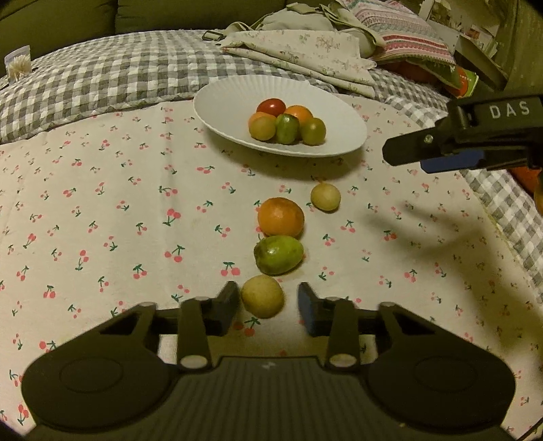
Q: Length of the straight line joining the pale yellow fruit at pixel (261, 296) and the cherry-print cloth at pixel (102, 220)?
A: 15.4 cm
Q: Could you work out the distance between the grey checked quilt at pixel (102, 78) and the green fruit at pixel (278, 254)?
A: 36.6 cm
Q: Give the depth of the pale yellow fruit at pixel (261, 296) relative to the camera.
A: 14.8 cm
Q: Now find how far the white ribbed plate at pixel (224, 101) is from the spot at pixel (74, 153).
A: 20.3 cm
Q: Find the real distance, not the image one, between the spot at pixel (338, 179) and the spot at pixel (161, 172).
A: 18.5 cm
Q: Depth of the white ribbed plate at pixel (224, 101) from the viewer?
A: 29.4 cm
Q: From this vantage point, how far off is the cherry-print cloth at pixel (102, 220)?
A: 18.7 cm
